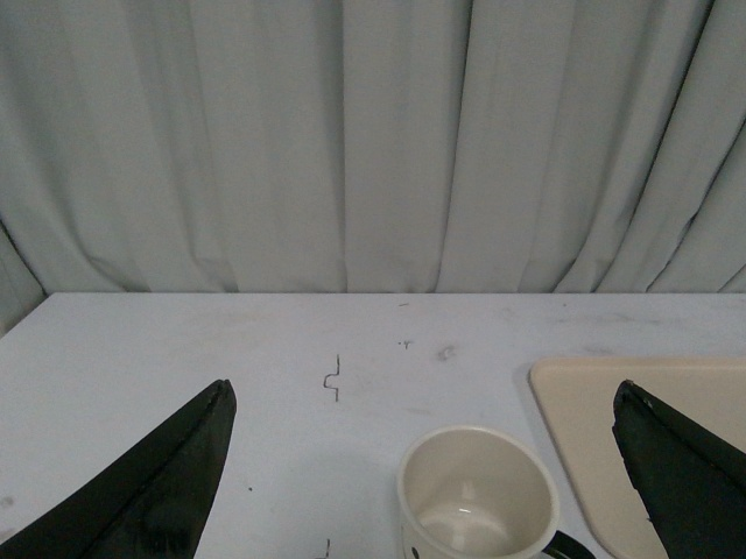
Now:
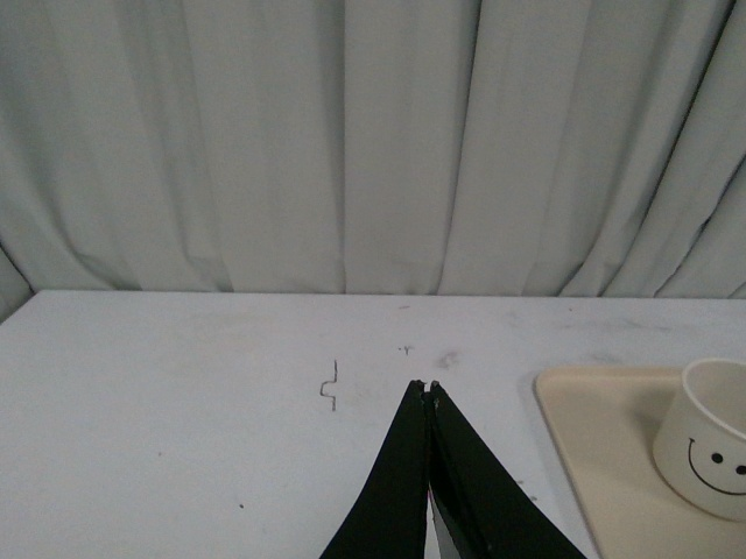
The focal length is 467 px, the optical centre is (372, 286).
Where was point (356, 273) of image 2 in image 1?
[357, 272]
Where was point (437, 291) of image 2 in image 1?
[435, 289]
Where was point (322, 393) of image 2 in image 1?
[325, 385]
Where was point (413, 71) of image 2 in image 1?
[408, 78]
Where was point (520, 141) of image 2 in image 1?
[511, 143]
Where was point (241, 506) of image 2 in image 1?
[250, 488]
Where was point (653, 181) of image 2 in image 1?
[640, 179]
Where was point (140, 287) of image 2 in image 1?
[149, 288]
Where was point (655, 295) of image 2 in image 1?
[647, 290]
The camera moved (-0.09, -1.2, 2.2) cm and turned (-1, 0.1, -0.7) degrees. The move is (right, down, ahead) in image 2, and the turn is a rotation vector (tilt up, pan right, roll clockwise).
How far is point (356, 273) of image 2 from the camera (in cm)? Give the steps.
Match in image 1: (357, 272)
Lens distortion: small
With the camera's turn undone = (357, 272) rotated by (1, -0.1, 0.7) degrees = (356, 264)
Parallax in y = 264 - 273 = -9 px, too small to triangulate
Depth by eye ≈ 58.4 cm
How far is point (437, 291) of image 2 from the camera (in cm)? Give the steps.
Match in image 1: (435, 289)
Lens distortion: small
With the camera's turn undone = (435, 289) rotated by (1, -0.1, 0.7) degrees = (434, 282)
Parallax in y = 282 - 291 = -9 px, too small to triangulate
Depth by eye ≈ 60.8 cm
